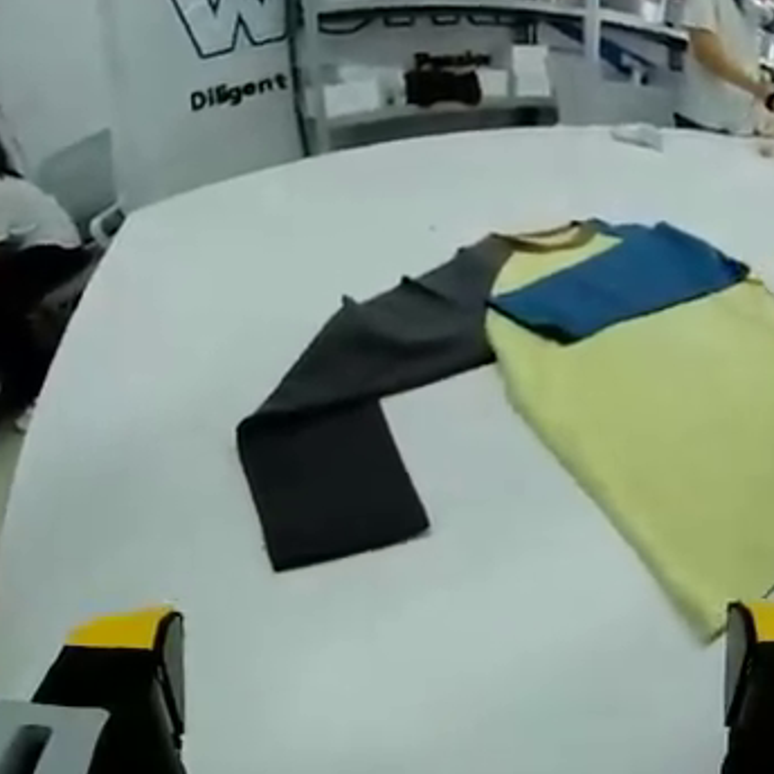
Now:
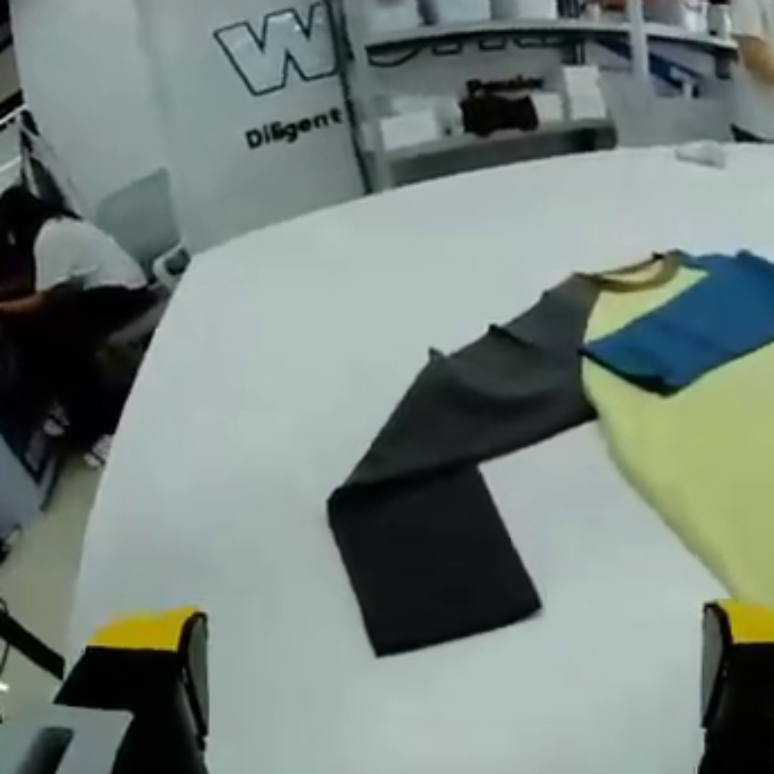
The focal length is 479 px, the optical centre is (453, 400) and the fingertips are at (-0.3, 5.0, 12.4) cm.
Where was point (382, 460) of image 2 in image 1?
[290, 394]
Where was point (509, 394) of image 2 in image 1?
[415, 339]
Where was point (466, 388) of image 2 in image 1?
[375, 332]
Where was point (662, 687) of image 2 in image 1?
[557, 618]
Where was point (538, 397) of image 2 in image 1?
[442, 341]
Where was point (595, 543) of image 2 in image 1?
[489, 475]
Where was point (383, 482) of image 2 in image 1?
[290, 413]
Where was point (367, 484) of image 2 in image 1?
[275, 415]
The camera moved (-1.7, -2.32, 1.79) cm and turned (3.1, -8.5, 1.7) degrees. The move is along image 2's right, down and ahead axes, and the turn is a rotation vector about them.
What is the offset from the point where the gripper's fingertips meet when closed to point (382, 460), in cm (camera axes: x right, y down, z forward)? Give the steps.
Match in image 1: (290, 394)
Lens distortion: small
Corrected for the turn = (290, 394) rotated by (-3.1, 8.5, -1.7) degrees = (366, 423)
Shift in y = 423 − 460 = -37 px
Pixels from centre = 423 − 400 = 23 px
Depth = (focal length × move down − pixels from centre × move ahead) ÷ shift = (479 × (-2.32) − 23 × 1.79) ÷ (-37) = (-1111.28 − 41.17) ÷ (-37) = -1152.45 ÷ (-37) = 31.1 cm
Right of the camera = (x − centre x) × depth ÷ focal length = (382 − 453) × 31.1 ÷ 479 = -4.6 cm
Down from the camera = (y − centre y) × depth ÷ focal length = (460 − 400) × 31.1 ÷ 479 = 3.9 cm
Offset = (right, down, depth) − fingertips = (-4.6, 3.9, 31.1) − (-0.3, 5.0, 12.4) = (-4.3, -1.1, 18.7) cm
Would closing now pinch that exact spot? no
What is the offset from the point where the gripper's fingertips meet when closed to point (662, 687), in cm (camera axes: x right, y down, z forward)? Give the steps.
Match in image 1: (557, 618)
Lens distortion: too large to triangulate
Depth by eye ≈ 17.4 cm
Right of the camera ≈ 9.5 cm
Down from the camera ≈ 13.0 cm
Offset = (right, down, depth) − fingertips = (9.5, 13.0, 17.4) − (-0.3, 5.0, 12.4) = (9.8, 8.0, 5.0) cm
Would closing now pinch that exact spot? no
